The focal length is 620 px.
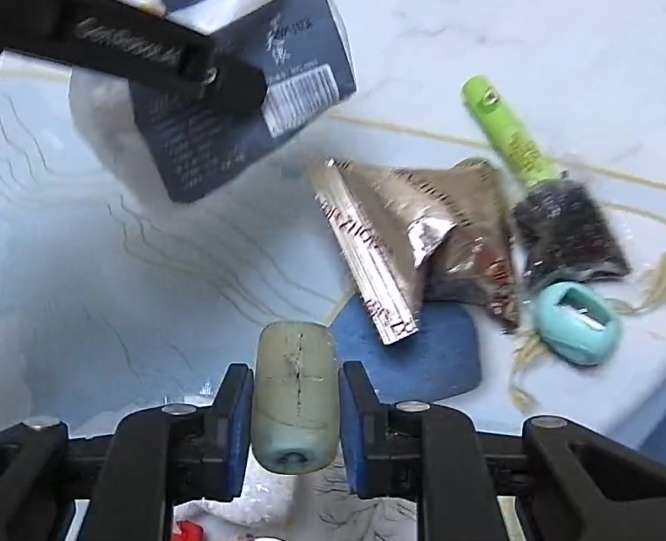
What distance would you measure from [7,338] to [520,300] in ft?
0.822

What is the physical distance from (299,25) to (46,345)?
19.5 centimetres

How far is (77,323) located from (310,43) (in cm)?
17.6

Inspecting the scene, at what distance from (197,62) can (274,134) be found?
3.26 inches

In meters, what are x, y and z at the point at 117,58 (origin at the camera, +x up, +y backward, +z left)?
(0.051, -0.138, 0.051)

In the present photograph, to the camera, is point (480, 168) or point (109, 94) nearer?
point (109, 94)

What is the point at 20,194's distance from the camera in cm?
34.5

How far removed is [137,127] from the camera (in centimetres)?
21.2

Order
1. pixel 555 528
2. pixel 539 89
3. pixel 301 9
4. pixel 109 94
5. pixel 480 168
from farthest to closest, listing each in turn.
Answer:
pixel 539 89
pixel 480 168
pixel 301 9
pixel 109 94
pixel 555 528

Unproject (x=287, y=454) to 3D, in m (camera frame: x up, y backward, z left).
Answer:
(-0.039, -0.128, 0.009)

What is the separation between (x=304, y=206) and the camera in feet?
1.032

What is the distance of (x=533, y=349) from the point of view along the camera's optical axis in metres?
0.261

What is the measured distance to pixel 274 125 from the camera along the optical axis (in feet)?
0.792

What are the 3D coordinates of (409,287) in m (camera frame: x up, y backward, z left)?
(-0.007, -0.248, -0.030)

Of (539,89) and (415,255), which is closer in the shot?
(415,255)

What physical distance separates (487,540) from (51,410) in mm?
257

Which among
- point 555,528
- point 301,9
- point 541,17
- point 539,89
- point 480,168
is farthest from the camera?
point 541,17

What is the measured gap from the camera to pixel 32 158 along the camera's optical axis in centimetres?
36.0

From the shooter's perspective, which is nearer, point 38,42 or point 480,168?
point 38,42

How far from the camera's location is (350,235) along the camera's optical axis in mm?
265

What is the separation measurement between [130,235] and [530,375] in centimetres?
21.1

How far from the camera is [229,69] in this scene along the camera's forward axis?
0.202m

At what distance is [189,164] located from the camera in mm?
225
